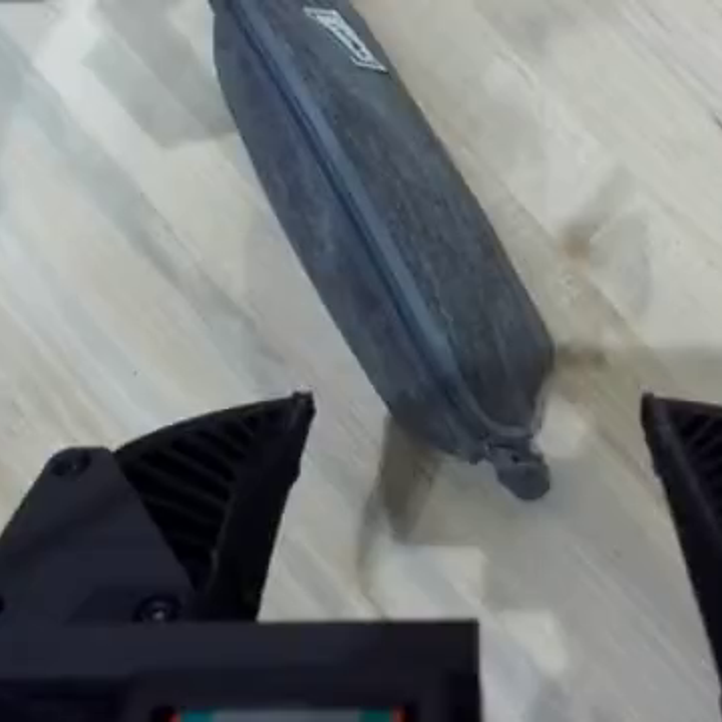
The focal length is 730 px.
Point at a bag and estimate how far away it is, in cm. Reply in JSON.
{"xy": [384, 219], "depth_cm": 25.5}
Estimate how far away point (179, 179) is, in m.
0.371
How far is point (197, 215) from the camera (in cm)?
37.0
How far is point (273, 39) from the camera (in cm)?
25.6
